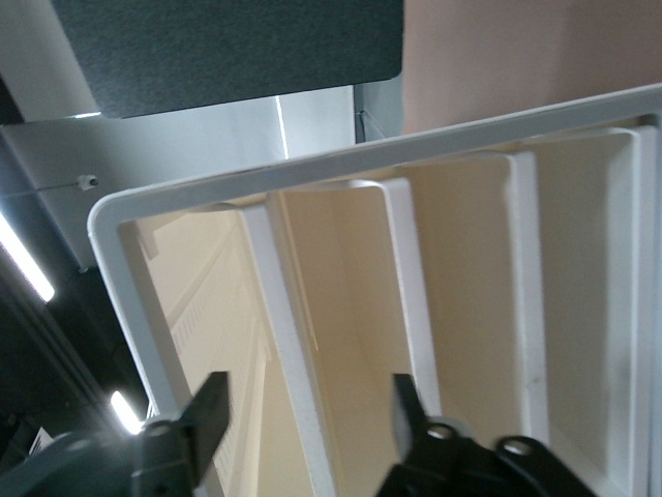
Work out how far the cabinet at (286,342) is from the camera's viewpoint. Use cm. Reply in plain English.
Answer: The cabinet at (286,342) lies at roughly 20.1 cm from the camera.
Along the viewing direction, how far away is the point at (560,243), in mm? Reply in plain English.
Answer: Along the camera's viewing axis, the point at (560,243) is 249 mm out.
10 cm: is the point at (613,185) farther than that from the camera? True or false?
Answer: true
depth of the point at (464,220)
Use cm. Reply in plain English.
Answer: Measured from the camera, the point at (464,220) is 24.5 cm away.
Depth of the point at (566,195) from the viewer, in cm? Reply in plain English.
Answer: Measured from the camera, the point at (566,195) is 23.6 cm away.
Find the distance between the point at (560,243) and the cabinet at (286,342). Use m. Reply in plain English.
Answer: The 3D distance between the point at (560,243) and the cabinet at (286,342) comes to 0.179 m.
